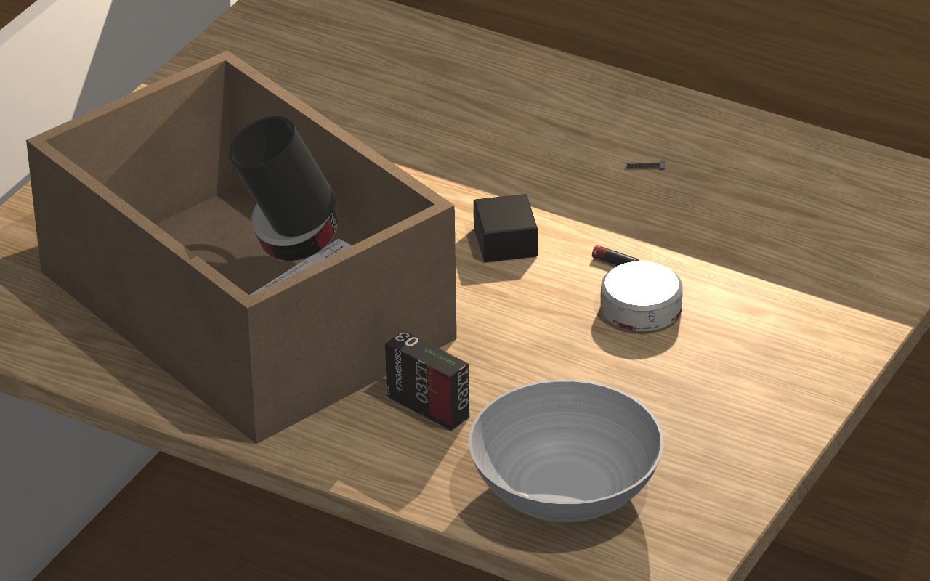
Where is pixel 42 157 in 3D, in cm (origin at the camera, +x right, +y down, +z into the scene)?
(-43.5, -13.7, 332.7)

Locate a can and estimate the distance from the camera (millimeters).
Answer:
[641, 296], 3337 millimeters

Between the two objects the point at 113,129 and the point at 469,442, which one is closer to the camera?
the point at 469,442

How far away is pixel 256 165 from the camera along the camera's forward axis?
10.826 ft

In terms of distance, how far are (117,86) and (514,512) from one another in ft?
3.146

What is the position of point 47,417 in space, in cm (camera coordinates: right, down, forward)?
(-50.6, 15.5, 391.2)

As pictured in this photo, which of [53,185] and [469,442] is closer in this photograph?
[469,442]

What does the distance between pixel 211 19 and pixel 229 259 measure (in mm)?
613

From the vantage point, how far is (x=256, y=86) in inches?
134.87

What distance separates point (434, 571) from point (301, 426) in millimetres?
809

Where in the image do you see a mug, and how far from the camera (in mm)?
[282, 176], 3238 mm

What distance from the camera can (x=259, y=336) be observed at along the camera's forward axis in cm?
313.7

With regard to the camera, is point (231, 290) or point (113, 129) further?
point (113, 129)

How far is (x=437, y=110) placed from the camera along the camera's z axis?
368.1 centimetres

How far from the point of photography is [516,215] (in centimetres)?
344.7

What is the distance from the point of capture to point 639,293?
3342 millimetres

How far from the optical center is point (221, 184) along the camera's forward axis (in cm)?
354.3

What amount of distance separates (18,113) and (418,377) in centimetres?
69.9

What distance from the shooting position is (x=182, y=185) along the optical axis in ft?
11.494
